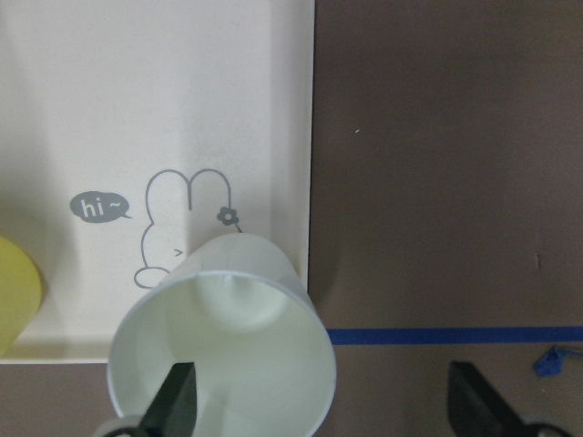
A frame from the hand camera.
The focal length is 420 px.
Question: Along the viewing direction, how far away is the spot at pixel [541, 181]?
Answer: Roughly 8.6 inches.

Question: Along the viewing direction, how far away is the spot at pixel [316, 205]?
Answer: Roughly 8.5 inches.

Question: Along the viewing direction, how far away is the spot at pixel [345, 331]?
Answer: Roughly 9.2 inches.

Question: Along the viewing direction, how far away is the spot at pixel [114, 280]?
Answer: Roughly 8.6 inches.

